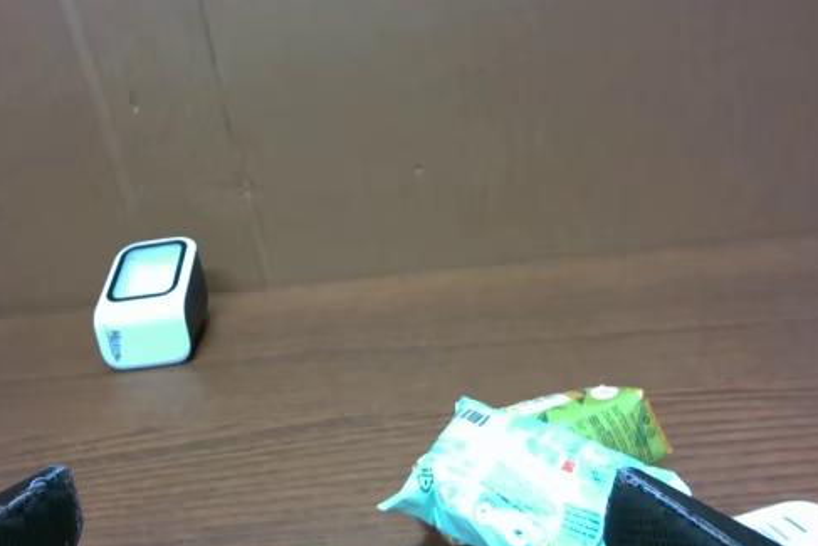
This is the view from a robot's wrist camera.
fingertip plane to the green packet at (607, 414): 0.169 metres
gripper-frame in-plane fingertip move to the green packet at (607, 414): right by 0.144 metres / down by 0.108 metres
